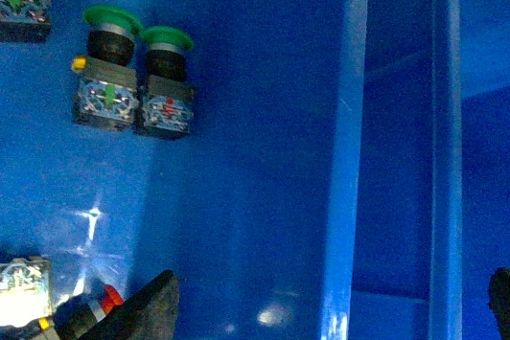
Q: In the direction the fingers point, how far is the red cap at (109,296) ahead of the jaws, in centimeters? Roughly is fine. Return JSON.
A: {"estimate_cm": 10}
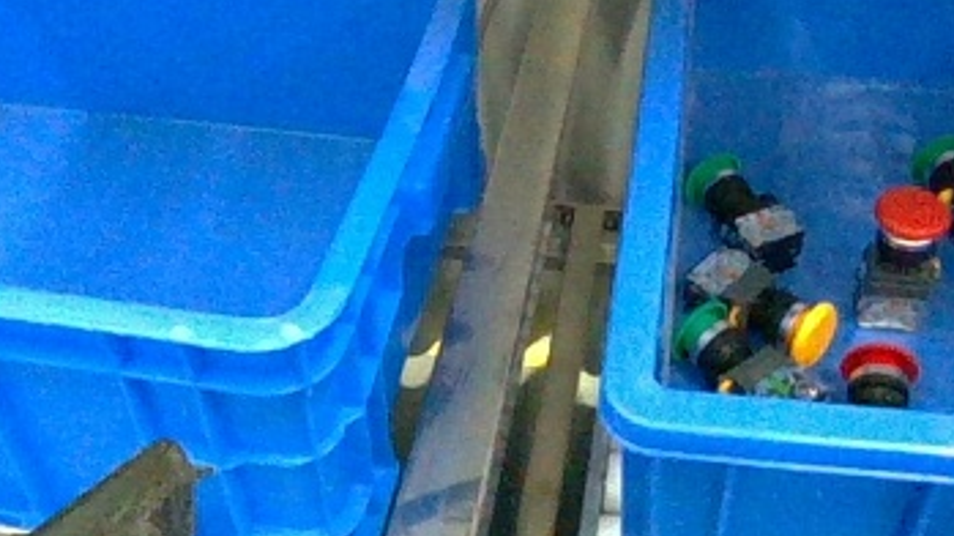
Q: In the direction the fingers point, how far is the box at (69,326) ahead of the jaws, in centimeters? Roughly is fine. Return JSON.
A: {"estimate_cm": 24}
